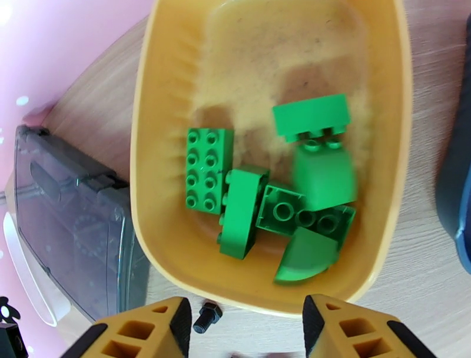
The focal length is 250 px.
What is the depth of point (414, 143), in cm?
15.2
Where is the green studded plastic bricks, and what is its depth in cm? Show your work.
Location: (241, 209)
Endpoints: (224, 210), (256, 216)
Apparent size = √((256 − 224)² + (216 − 210)²) = 33 px
Actual size ≈ 2.2 cm
Depth = focal length × actual size / apparent size = 250 × 2.2 / 33 = 16.7 cm
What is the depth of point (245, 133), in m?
0.189
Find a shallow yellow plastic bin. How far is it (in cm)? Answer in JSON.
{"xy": [147, 177], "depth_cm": 16.3}
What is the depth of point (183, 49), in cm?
16.9
